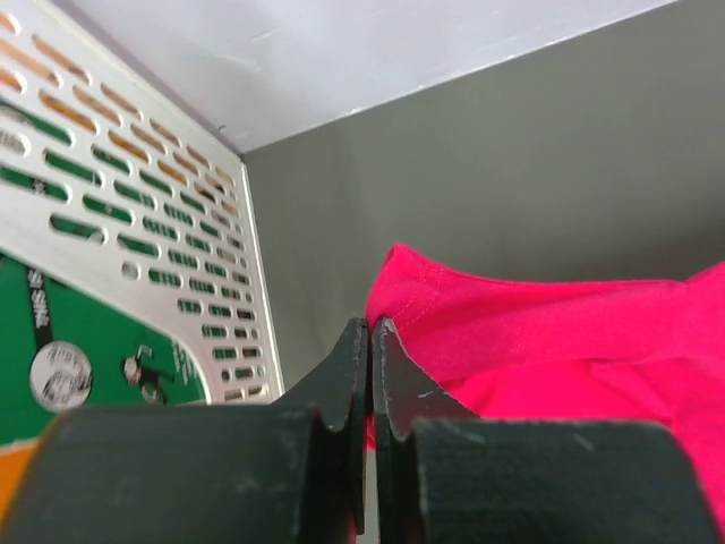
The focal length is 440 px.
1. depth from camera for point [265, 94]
roughly 0.285m
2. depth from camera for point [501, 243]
roughly 0.286m
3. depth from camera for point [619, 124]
roughly 0.281m
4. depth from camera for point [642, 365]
roughly 0.224m
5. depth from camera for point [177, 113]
roughly 0.260m
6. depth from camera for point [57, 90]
roughly 0.173m
